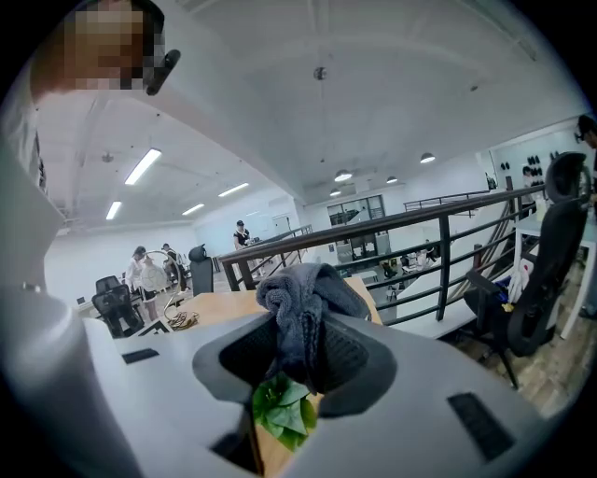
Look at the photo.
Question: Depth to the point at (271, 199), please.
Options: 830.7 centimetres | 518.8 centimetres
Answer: 518.8 centimetres

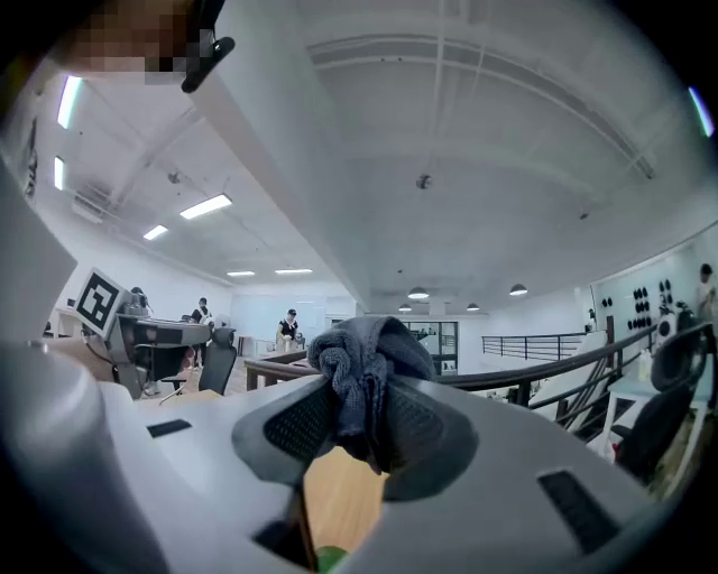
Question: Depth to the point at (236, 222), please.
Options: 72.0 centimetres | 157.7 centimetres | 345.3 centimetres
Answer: 345.3 centimetres

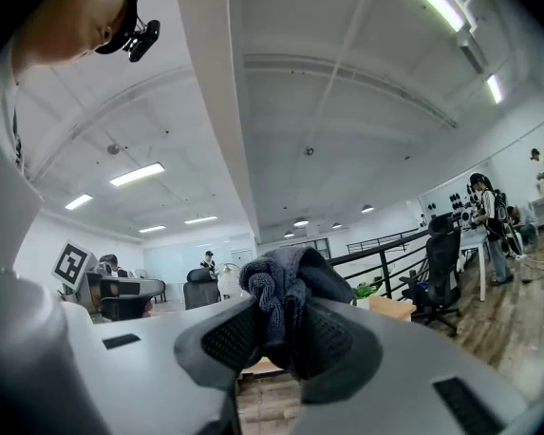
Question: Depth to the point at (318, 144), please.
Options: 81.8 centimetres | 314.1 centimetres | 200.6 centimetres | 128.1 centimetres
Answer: 314.1 centimetres

